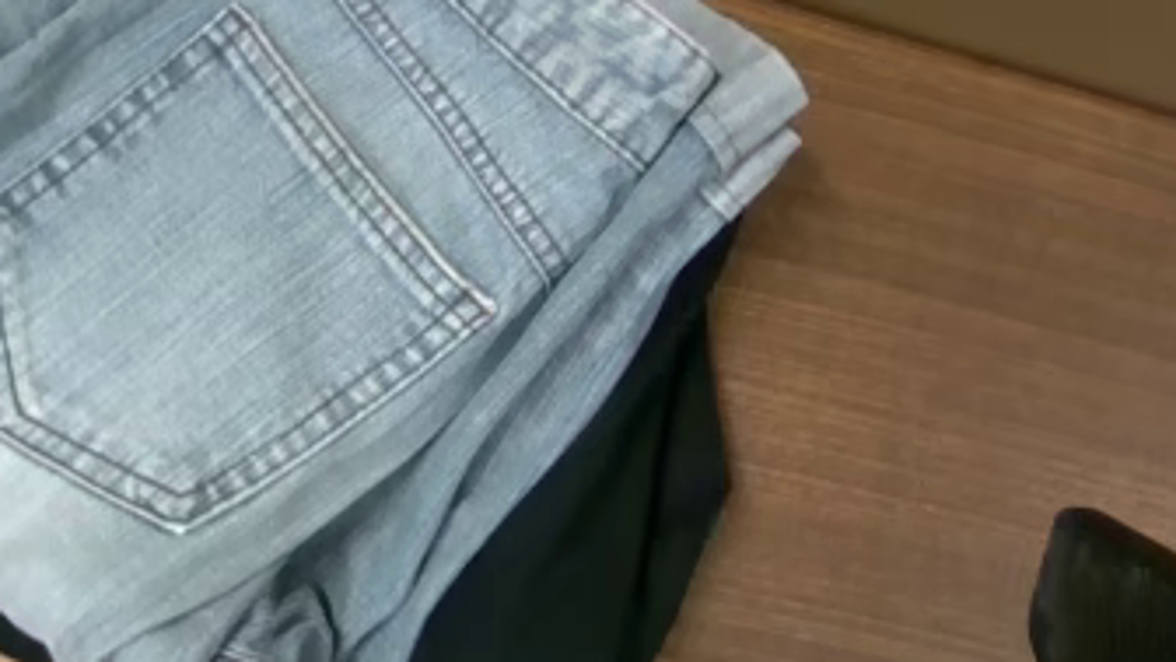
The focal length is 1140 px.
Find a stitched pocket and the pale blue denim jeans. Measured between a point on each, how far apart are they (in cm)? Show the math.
Stitched pocket: at (218, 299), depth ≈ 33.6 cm
Pale blue denim jeans: at (250, 173), depth ≈ 34.9 cm
Gap in the image plane ≈ 3.8 cm
Depth gap = 34.9 - 33.6 = 1.3 cm
Total distance = sqrt(gap in the image plane^2 + depth gap^2) = sqrt(3.8^2 + 1.3^2) = 4.0 cm
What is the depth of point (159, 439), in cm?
32.1
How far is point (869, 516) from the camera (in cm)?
38.6
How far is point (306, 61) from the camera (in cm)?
35.9
